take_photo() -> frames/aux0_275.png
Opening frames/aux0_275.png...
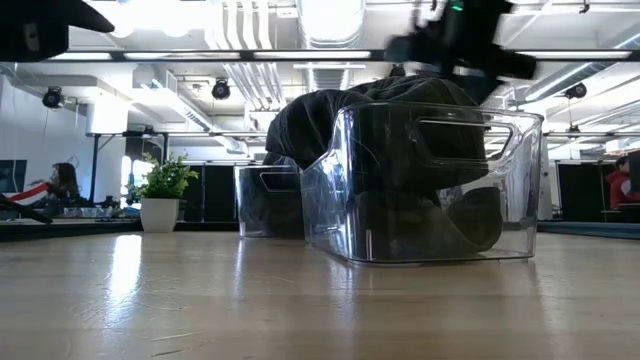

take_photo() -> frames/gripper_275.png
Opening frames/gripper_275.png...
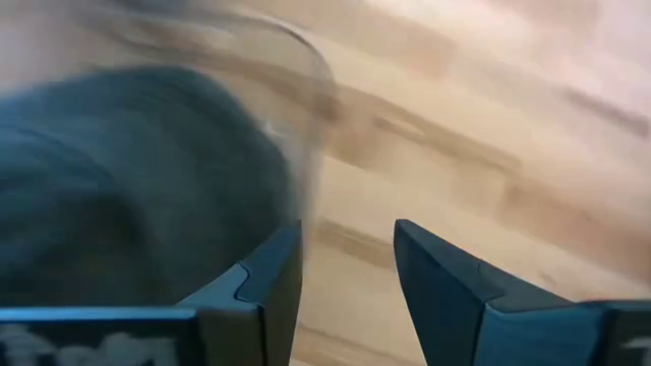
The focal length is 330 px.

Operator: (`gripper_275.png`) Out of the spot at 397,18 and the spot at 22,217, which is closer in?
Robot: spot at 22,217
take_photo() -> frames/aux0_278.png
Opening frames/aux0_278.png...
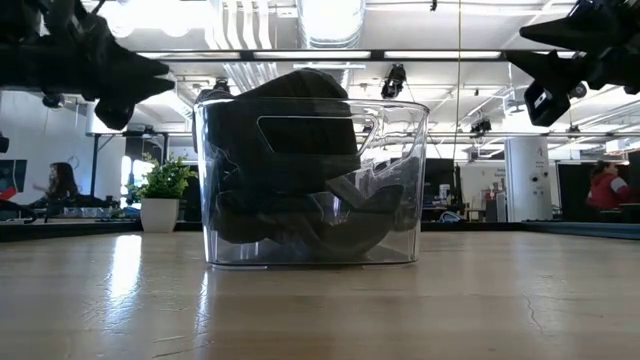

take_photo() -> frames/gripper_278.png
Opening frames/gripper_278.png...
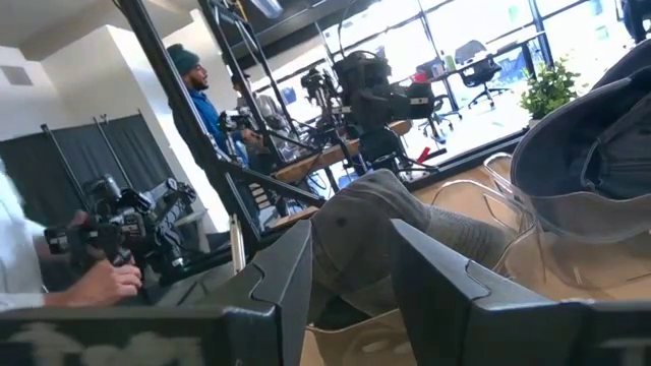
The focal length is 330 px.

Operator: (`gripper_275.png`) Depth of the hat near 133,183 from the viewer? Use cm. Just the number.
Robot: 24.0
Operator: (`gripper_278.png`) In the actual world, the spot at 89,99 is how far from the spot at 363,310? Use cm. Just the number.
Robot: 354.7
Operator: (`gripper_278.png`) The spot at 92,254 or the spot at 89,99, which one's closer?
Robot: spot at 92,254
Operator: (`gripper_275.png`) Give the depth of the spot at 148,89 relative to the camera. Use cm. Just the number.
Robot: 25.0
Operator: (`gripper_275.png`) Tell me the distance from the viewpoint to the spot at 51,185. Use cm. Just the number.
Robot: 23.3
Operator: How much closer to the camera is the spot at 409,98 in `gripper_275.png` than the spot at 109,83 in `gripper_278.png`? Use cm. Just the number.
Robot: 271.7
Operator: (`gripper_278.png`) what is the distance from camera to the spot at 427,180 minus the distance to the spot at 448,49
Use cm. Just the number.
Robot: -307.8
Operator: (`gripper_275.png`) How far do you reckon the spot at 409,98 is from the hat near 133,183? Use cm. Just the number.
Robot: 22.0
